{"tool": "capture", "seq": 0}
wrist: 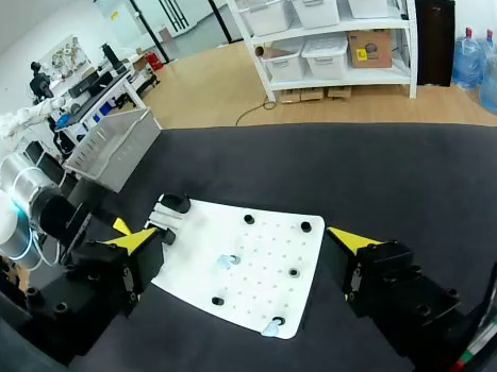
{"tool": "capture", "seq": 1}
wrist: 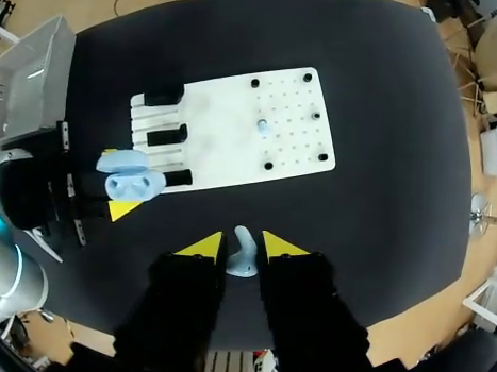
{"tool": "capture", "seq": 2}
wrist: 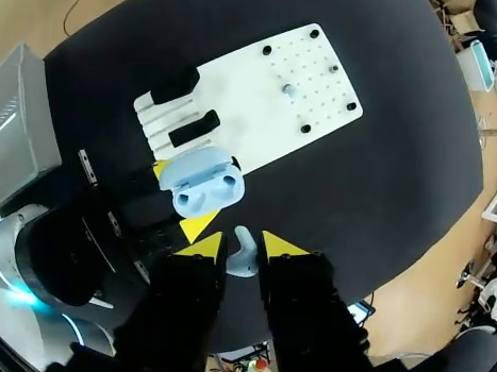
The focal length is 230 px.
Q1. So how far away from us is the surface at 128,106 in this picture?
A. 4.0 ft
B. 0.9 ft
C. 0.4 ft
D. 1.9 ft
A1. B

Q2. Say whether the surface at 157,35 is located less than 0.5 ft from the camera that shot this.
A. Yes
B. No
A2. B

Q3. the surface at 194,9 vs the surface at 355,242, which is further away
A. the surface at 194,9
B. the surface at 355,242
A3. B

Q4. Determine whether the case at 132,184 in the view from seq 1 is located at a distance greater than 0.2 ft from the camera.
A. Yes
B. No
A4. A

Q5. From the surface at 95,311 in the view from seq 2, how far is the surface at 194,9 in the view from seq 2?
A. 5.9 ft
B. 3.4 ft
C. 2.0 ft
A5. C

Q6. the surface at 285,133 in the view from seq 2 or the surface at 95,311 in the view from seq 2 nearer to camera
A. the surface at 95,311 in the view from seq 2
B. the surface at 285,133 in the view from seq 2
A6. B

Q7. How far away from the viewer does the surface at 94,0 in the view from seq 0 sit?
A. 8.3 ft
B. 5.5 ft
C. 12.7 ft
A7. A

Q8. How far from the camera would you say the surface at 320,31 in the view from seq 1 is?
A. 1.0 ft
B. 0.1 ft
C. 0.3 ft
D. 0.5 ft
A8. A

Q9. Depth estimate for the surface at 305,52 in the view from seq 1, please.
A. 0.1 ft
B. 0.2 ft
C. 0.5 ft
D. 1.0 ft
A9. D

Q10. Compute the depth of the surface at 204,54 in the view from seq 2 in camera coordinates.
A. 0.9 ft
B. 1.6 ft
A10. A

